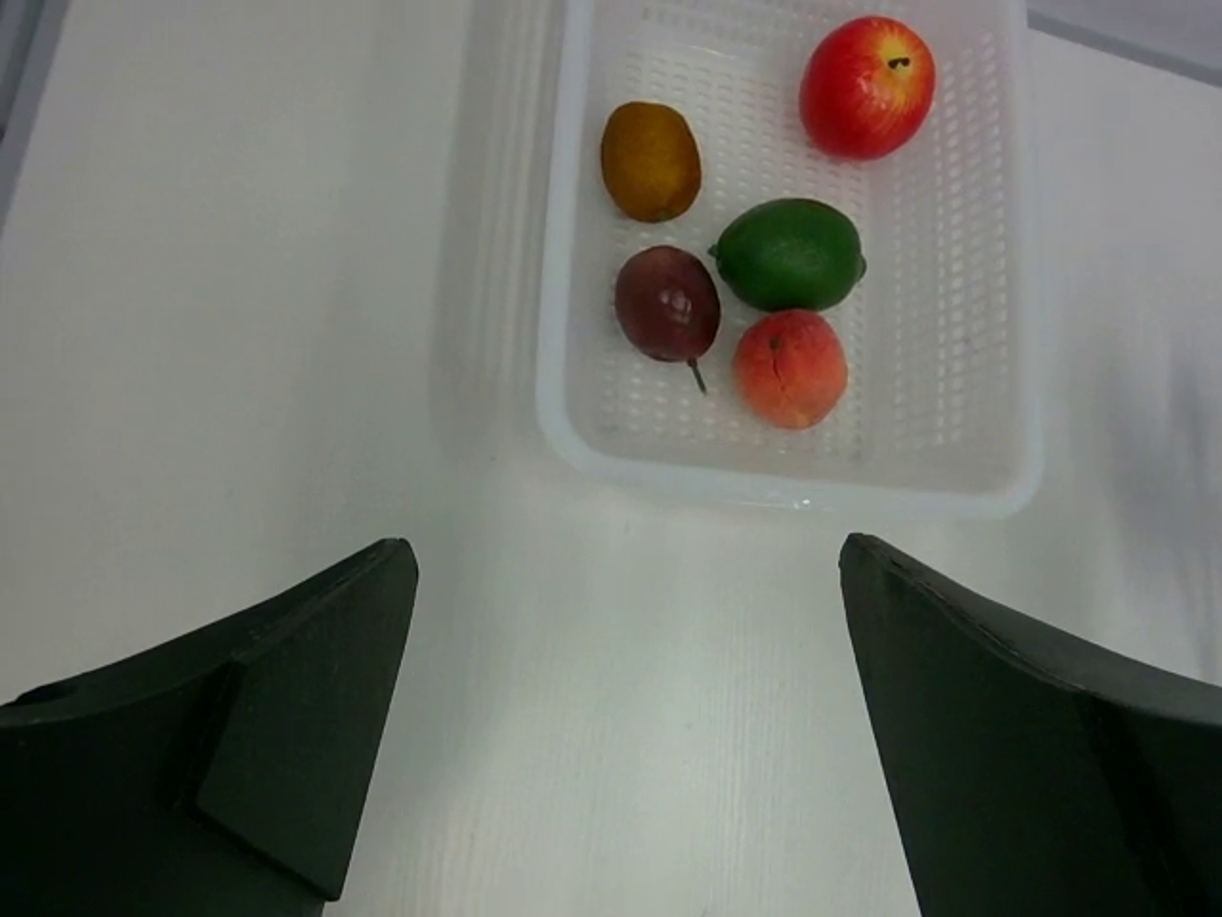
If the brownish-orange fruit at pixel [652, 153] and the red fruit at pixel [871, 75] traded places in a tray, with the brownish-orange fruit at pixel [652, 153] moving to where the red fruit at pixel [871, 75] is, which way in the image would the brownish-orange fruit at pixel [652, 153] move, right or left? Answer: Right.
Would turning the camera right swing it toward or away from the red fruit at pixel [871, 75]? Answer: Toward.
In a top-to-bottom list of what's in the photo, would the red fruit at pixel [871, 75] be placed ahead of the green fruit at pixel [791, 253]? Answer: Yes.
